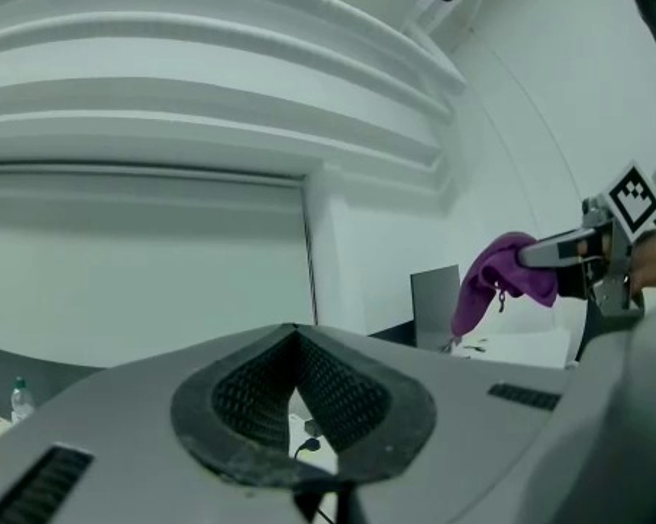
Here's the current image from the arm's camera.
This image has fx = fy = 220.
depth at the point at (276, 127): 87 cm
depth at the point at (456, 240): 147 cm
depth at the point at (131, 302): 65 cm
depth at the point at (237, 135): 75 cm
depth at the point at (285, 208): 105 cm
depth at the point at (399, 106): 125 cm
